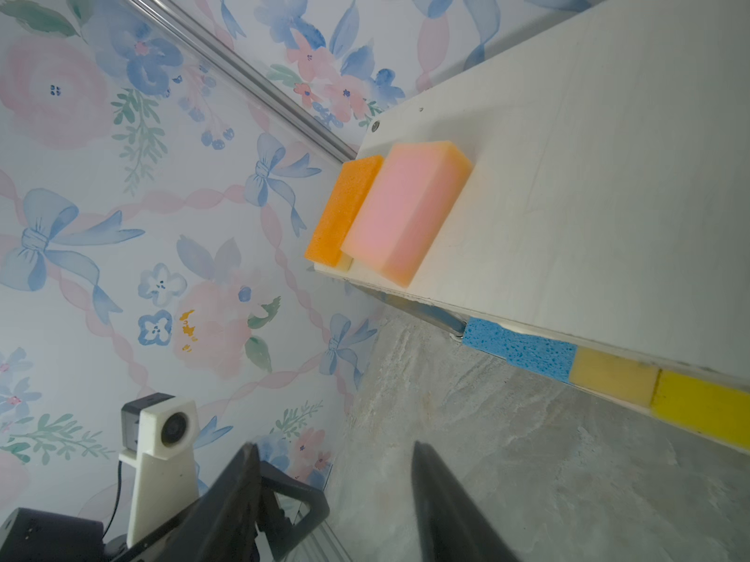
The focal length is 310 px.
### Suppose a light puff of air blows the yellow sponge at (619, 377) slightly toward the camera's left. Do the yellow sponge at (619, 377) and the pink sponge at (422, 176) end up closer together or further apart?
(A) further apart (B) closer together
B

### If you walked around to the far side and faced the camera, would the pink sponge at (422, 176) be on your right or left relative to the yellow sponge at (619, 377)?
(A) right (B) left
A

